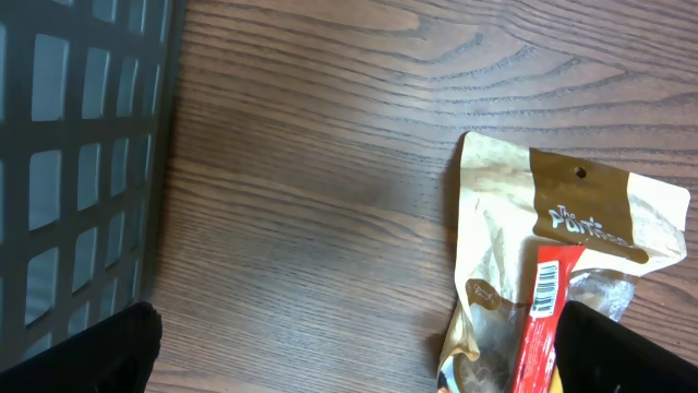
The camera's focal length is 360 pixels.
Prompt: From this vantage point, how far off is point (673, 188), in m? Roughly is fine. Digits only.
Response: 0.23

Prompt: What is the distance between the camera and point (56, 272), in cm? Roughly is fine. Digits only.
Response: 14

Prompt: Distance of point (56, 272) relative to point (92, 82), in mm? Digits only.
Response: 74

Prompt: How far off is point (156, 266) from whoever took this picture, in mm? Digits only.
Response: 258

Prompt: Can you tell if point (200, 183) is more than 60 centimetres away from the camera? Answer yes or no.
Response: no

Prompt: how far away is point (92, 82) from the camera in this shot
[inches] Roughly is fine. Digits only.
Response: 5

